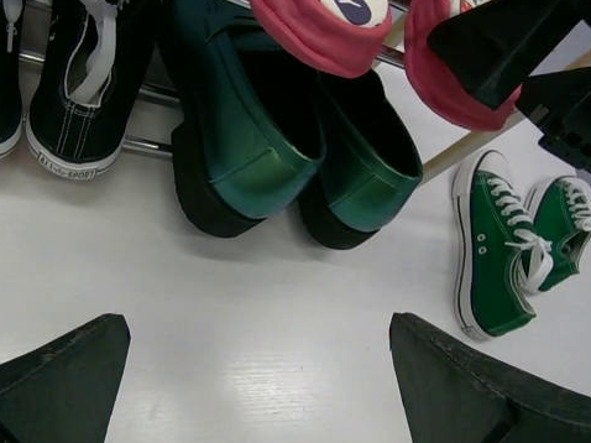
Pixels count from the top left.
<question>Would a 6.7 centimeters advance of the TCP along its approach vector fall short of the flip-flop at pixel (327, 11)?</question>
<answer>Yes.</answer>
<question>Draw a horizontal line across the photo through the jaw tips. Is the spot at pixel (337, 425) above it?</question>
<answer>No.</answer>
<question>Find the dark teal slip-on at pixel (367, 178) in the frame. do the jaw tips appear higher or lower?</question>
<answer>Lower.</answer>
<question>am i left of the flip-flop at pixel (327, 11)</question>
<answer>Yes.</answer>
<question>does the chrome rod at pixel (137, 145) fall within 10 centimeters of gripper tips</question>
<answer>No.</answer>
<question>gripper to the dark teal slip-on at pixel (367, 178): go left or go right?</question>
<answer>right</answer>
